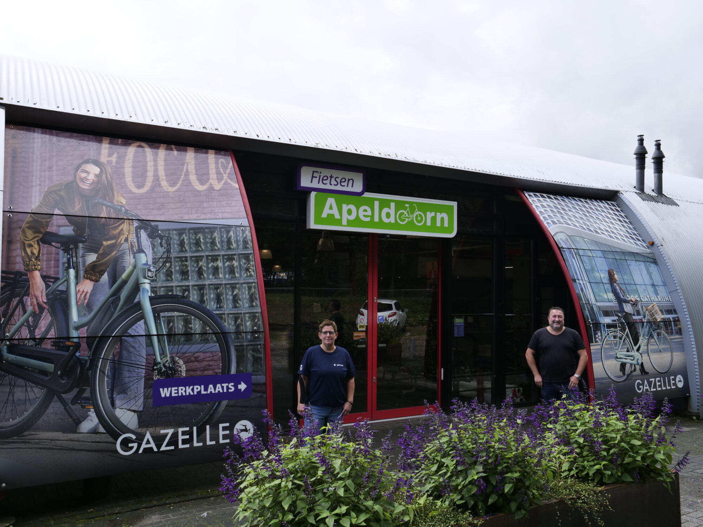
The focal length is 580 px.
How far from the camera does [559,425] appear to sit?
14.3ft

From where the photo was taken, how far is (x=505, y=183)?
8.91 meters

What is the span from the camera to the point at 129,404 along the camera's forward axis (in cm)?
529

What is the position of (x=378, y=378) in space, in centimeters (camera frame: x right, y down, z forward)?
(40, 170, 860)

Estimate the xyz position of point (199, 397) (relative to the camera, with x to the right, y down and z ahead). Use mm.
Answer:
(-1466, 1297, 5605)

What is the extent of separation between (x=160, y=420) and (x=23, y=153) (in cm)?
269

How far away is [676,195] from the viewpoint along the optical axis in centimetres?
1106

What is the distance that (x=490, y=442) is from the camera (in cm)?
357

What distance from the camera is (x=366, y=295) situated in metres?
8.61

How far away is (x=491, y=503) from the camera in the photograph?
3490 mm

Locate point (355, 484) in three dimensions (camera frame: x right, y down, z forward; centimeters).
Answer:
(2, 116, 305)

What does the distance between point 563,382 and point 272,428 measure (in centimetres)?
432

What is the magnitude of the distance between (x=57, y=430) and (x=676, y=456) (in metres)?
6.72

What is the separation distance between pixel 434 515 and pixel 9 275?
12.9ft

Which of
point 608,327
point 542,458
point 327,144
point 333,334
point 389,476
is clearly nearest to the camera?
point 389,476

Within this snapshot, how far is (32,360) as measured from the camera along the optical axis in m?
4.88

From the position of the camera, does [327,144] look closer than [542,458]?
No

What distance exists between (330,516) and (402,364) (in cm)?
609

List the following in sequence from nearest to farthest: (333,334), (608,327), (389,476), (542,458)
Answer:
(389,476), (542,458), (333,334), (608,327)

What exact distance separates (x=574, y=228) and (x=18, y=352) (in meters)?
7.37

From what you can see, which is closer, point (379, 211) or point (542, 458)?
point (542, 458)

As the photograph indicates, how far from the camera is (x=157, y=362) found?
17.9 feet

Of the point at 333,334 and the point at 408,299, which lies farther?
the point at 408,299
